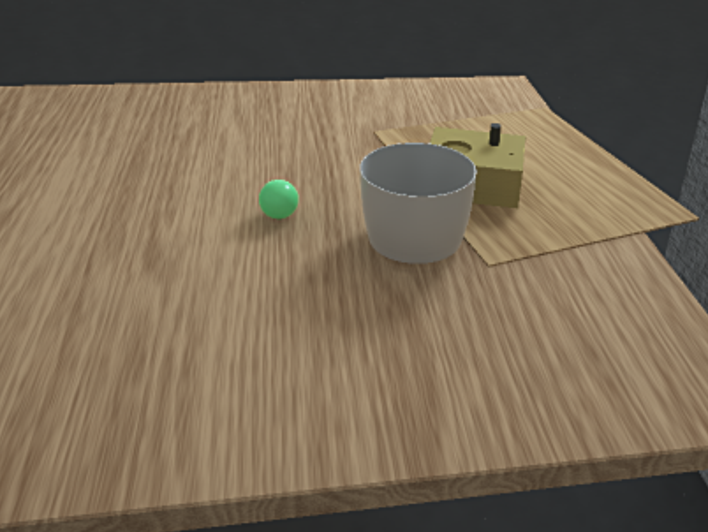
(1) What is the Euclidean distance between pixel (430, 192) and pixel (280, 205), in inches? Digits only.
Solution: 6.4
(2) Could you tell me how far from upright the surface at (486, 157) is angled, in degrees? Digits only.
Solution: 89
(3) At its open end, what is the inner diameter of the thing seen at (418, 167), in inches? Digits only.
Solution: 4.5
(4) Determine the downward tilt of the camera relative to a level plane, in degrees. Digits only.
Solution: 35
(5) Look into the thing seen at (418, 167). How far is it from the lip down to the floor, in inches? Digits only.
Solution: 3.1
